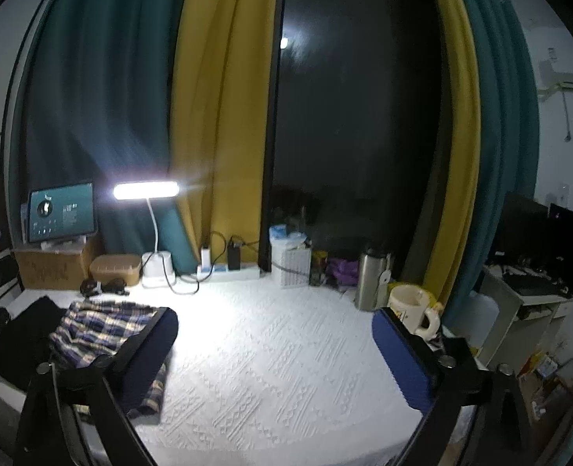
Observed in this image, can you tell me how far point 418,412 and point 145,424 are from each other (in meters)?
0.426

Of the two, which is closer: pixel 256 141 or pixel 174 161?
pixel 174 161

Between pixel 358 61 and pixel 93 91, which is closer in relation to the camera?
pixel 93 91

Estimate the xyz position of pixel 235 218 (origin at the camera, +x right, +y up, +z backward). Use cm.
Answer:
(-14.7, 4.1, -69.3)

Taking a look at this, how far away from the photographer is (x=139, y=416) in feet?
0.749

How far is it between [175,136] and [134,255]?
393 mm

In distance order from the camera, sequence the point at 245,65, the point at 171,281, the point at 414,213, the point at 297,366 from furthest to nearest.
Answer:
the point at 414,213
the point at 171,281
the point at 245,65
the point at 297,366

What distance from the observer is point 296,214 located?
2.528ft

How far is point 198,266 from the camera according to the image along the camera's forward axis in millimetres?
707

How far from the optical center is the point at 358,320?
52.9cm

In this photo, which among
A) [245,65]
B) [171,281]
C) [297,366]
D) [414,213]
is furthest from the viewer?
[414,213]

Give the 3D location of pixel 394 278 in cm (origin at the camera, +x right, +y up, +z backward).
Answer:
(42.9, -17.4, -87.6)

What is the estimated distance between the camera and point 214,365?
37.3 cm

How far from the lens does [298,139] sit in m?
0.706

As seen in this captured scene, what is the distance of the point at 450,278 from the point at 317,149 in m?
0.650

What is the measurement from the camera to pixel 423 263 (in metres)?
0.787

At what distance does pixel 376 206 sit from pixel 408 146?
10.36 inches

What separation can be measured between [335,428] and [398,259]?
2.366ft

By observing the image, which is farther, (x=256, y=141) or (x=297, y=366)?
(x=256, y=141)

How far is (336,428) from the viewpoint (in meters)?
0.263

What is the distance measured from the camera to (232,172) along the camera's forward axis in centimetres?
63.2

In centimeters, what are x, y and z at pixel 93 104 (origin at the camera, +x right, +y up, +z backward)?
(-53.2, 37.2, -44.1)

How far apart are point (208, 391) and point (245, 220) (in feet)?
1.579
